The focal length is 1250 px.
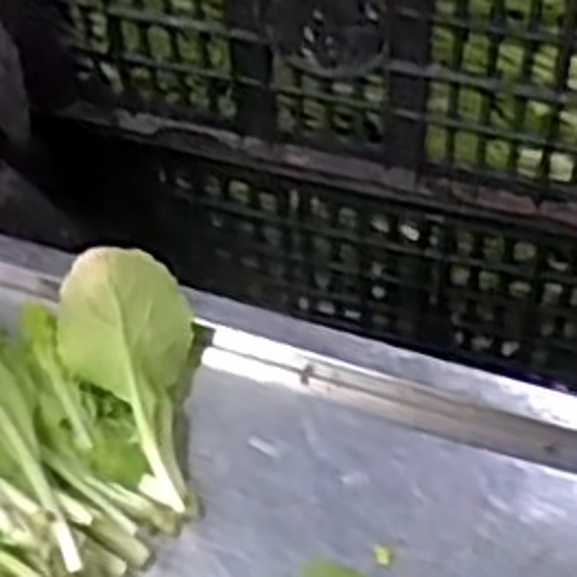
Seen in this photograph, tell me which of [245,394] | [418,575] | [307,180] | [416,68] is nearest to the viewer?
[418,575]

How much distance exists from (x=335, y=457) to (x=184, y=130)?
35.0 centimetres

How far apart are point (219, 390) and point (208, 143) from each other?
0.966 feet

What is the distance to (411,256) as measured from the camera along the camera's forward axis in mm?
949

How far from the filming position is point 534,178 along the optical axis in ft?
2.780

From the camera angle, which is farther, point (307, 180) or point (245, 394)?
point (307, 180)

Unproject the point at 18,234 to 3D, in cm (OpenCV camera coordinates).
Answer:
(-15.1, -3.0, 70.4)

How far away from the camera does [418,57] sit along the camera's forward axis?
0.782m

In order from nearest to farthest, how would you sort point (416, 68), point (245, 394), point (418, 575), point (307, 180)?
point (418, 575), point (245, 394), point (416, 68), point (307, 180)

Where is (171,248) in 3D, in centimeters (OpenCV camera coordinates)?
(-9.6, -3.3, 102.6)

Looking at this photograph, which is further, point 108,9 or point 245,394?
point 108,9

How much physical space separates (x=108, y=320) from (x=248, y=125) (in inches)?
11.27

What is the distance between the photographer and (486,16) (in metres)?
0.740

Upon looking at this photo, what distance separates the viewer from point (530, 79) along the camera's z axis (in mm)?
771

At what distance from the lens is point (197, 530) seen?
60.9 cm

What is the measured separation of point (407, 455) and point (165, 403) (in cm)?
12.6

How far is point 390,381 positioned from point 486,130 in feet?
0.816

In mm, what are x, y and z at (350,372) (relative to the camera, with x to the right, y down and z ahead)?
(32, 44, 641)

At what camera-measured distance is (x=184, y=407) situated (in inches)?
25.61

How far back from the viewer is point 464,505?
606 millimetres

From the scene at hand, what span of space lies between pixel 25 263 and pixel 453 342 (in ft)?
1.435

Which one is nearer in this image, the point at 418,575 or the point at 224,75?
the point at 418,575

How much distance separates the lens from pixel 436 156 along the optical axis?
859 millimetres
